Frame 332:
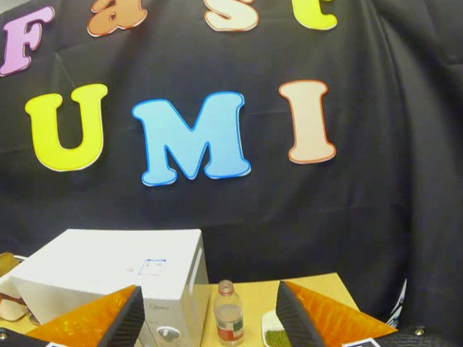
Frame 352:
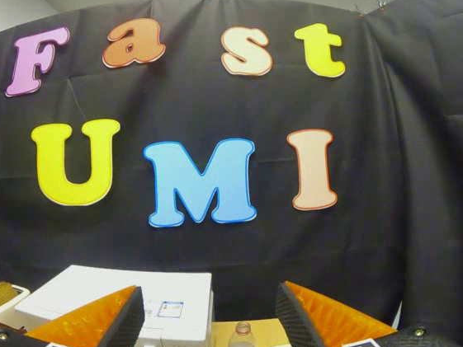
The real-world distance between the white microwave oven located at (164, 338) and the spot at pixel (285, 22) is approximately 1203 millimeters.
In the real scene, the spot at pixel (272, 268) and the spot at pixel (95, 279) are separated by 572 millimeters, point to point.
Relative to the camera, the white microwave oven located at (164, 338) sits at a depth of 355 millimeters.
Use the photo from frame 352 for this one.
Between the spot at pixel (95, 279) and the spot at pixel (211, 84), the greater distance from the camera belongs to the spot at pixel (211, 84).
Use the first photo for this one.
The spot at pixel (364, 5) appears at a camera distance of 741 millimeters.
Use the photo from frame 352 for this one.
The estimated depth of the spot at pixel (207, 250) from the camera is 831 millimeters.
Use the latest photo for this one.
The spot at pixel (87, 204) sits 772 millimeters from the camera.
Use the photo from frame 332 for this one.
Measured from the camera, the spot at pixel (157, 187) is 822 millimeters away.
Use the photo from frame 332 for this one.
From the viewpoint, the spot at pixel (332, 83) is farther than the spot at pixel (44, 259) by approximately 348 millimeters.
